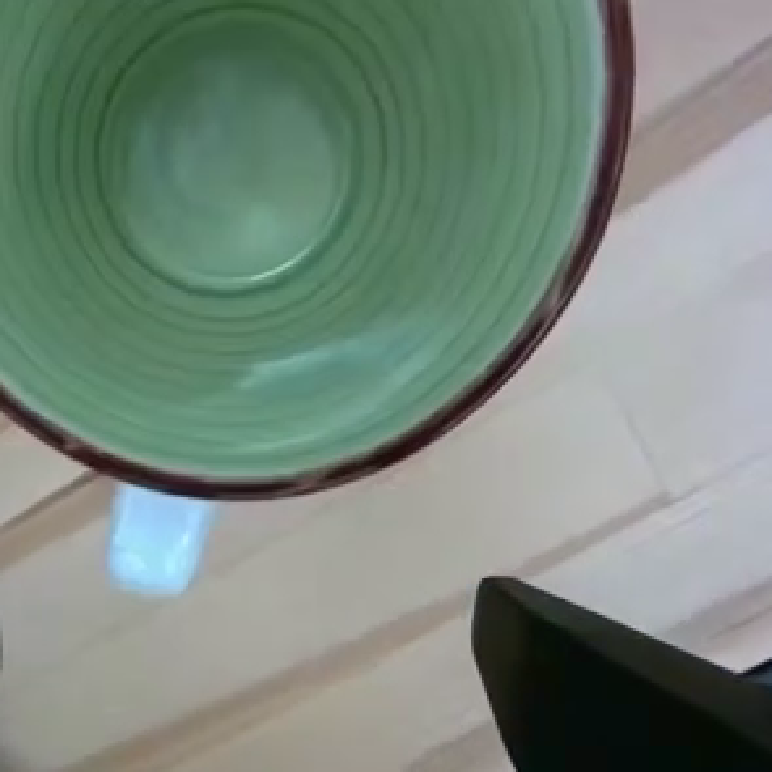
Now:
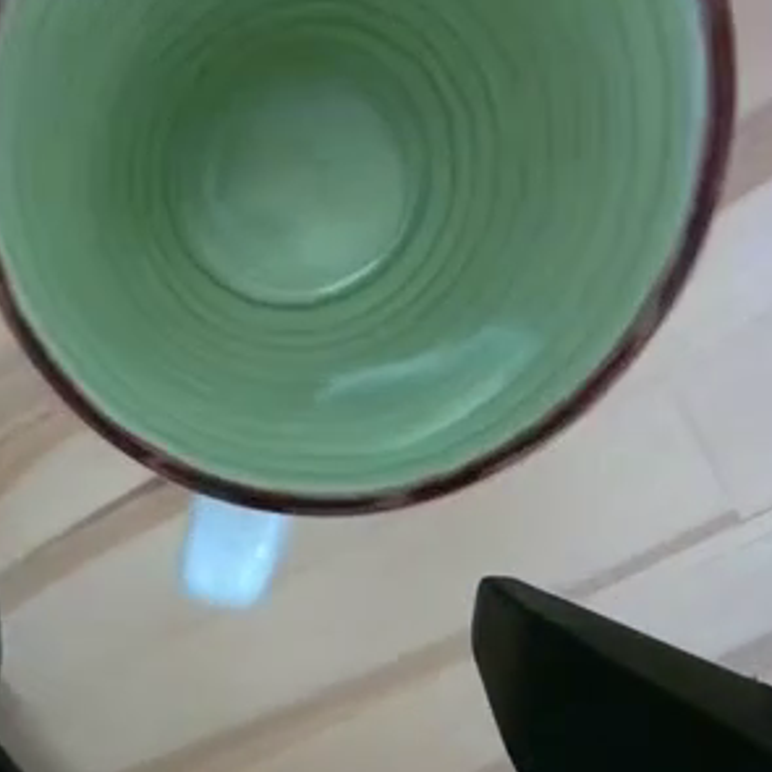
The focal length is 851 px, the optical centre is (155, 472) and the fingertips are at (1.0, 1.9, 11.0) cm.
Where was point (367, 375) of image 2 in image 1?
[299, 359]
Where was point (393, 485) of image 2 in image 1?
[313, 466]
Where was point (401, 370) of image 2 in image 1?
[324, 352]
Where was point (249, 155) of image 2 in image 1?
[187, 145]
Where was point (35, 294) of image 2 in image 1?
out of view
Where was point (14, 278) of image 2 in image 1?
out of view
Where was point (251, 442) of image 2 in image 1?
[181, 429]
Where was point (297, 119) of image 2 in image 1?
[231, 106]
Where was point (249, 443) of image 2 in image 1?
[179, 431]
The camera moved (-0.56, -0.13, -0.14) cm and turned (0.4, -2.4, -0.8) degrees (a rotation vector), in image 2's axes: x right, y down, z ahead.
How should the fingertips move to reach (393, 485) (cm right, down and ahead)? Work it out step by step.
Match in image 1: (313, 466)
Lens distortion: small
Without the rotation = (313, 466) rotated by (-0.4, 2.4, 0.8) degrees = (350, 474)
Shift in x = 350 - 393 = -43 px
Pixels from centre = 350 - 155 = 195 px
Depth = (focal length · move right - pixels from centre · move ahead) / shift = (851 · (-0.56) - 195 · (-0.14)) / (-43) = (-476.56 - (-27.3)) / (-43) = -449.26 / (-43) = 10.4 cm
Right of the camera = (x - centre x) · depth / focal length = (393 - 155) · 10.4 / 851 = 2.9 cm
Down from the camera = (y - centre y) · depth / focal length = (485 - 472) · 10.4 / 851 = 0.2 cm
From the fingertips = (right, down, depth) - fingertips = (2.9, 0.2, 10.4) - (1.0, 1.9, 11.0) = (1.9, -1.7, -0.6) cm
Between the fingers? maybe
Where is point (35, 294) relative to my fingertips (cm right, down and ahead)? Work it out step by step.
Match in image 1: out of view, so can't triangulate
Estimated depth ≈ 10.7 cm
Right of the camera = (x - centre x) · depth / focal length = (35 - 155) · 10.7 / 851 = -1.5 cm
Down from the camera = (y - centre y) · depth / focal length = (294 - 472) · 10.7 / 851 = -2.2 cm
From the fingertips = (right, down, depth) - fingertips = (-1.5, -2.2, 10.7) - (1.0, 1.9, 11.0) = (-2.5, -4.1, -0.3) cm
Between the fingers? no
